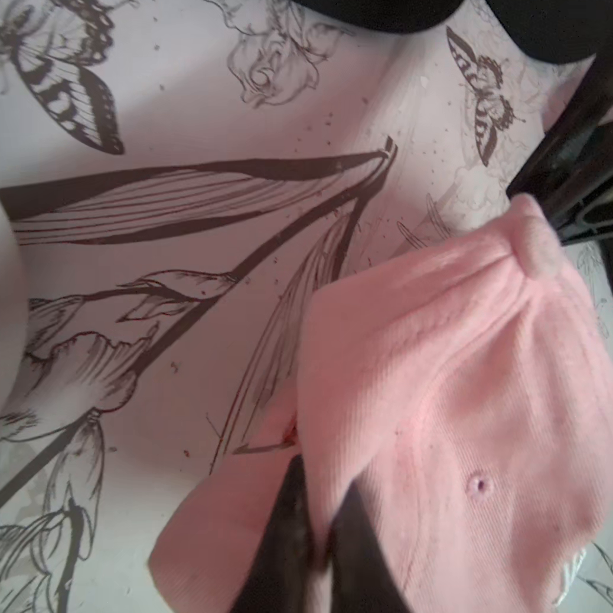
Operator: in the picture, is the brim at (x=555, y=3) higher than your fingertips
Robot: Yes
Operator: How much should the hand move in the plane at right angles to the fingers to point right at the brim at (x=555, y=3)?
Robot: Right 183 mm and up 111 mm
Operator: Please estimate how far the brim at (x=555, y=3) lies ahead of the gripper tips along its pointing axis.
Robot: Approx. 295 mm
